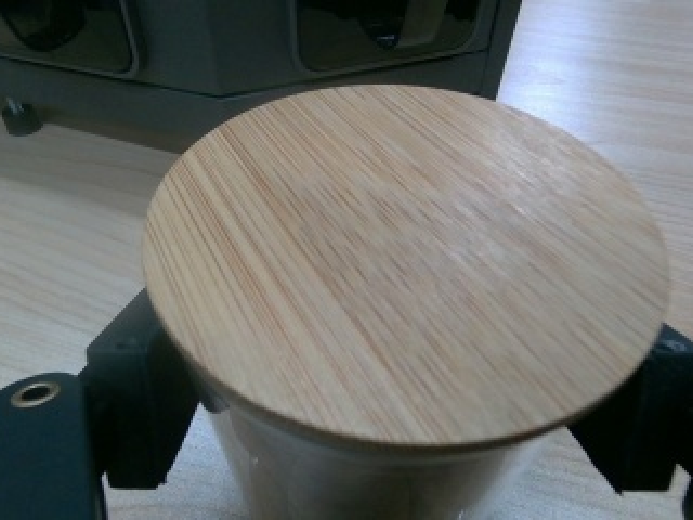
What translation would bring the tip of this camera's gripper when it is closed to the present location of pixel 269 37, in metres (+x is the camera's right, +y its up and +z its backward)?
(-0.031, 0.083, -0.049)

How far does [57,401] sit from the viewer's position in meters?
0.06

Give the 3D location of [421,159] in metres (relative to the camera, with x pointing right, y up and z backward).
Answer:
(0.010, 0.013, -0.062)

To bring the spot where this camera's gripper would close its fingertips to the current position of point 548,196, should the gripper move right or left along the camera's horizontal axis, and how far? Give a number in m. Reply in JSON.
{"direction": "right", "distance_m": 0.020}

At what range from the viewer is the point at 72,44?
0.17m

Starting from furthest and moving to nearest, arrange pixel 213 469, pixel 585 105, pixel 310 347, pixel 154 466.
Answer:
pixel 585 105, pixel 213 469, pixel 154 466, pixel 310 347

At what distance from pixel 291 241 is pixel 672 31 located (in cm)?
38.7

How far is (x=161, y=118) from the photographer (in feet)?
0.60

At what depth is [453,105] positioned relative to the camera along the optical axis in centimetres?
7.0

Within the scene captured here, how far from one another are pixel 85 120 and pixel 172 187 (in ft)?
0.70

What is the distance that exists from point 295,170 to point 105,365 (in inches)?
1.45

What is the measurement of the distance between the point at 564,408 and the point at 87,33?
191 millimetres

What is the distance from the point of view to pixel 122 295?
5.98 inches

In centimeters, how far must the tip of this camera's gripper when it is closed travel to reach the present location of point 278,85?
9.8

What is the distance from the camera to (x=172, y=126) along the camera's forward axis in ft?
0.60

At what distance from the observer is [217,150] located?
0.06 m

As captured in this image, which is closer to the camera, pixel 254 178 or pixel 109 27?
pixel 254 178

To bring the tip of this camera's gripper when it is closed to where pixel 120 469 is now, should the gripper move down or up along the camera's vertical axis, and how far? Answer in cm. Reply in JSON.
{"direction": "down", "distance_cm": 2.4}

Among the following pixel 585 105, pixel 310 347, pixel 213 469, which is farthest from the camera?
pixel 585 105

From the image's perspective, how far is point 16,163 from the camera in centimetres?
20.5

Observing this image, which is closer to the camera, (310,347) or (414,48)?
(310,347)

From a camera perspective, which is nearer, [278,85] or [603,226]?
[603,226]

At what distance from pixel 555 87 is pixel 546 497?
224 millimetres

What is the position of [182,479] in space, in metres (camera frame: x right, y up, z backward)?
(-0.040, -0.054, -0.114)

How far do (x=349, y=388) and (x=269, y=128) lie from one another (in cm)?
4.0

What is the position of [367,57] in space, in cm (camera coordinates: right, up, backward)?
(0.8, 7.7, -17.8)

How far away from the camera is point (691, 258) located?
17.1 centimetres
